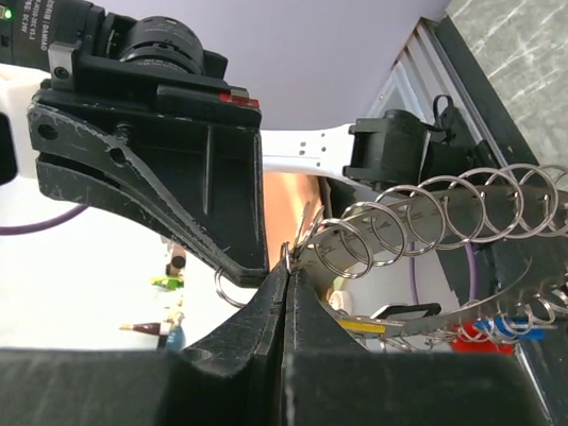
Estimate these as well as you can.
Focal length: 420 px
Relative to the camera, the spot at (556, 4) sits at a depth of 0.414 m.
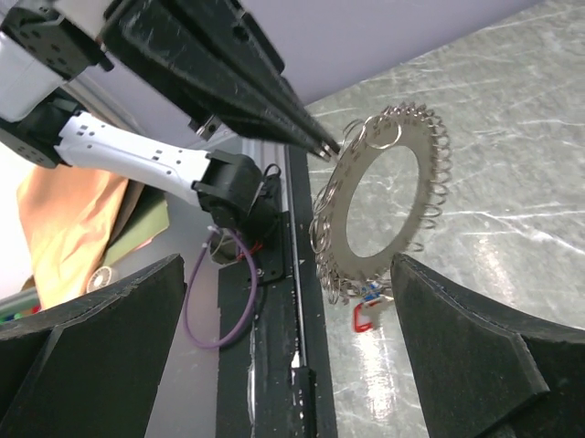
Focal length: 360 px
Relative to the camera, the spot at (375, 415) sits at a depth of 0.372 m.
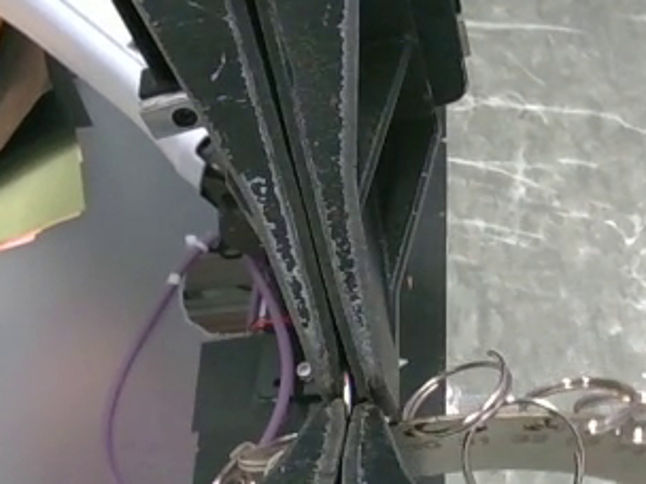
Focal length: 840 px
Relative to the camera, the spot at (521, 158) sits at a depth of 0.585 m.
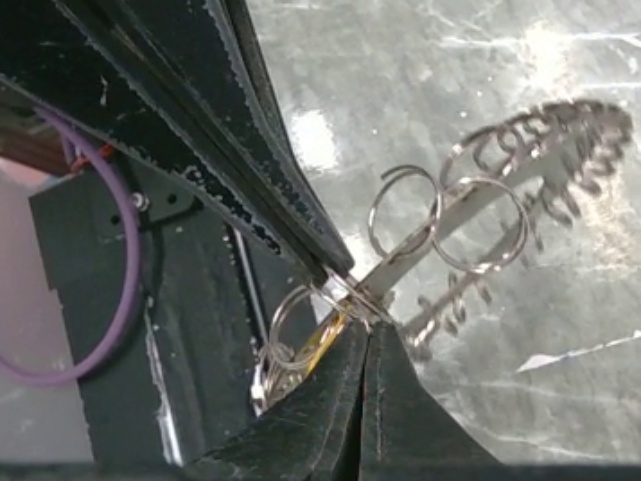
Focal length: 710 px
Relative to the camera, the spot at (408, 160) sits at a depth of 0.415 m.
